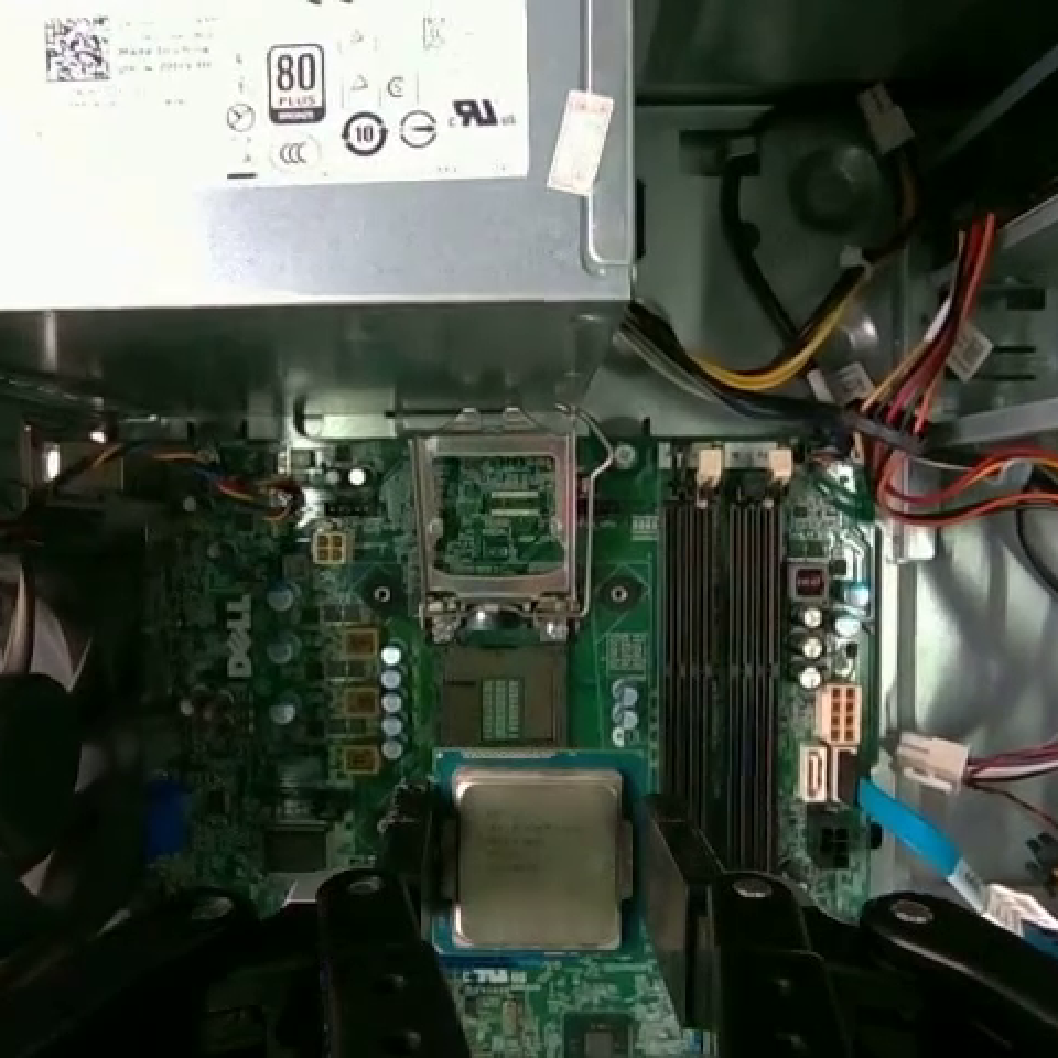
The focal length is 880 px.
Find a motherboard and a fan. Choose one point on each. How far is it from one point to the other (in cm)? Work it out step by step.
Motherboard: pixel (545, 629), depth ≈ 27.5 cm
Fan: pixel (16, 783), depth ≈ 17.6 cm
Difference in the image plane ≈ 11.4 cm
Depth difference = 27.5 - 17.6 = 9.9 cm
Distance = √(difference in the image plane² + depth difference²) = √(11.4² + 9.9²) = 15.1 cm
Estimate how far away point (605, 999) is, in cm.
28.0
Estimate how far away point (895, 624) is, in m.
0.284
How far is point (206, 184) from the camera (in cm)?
13.4
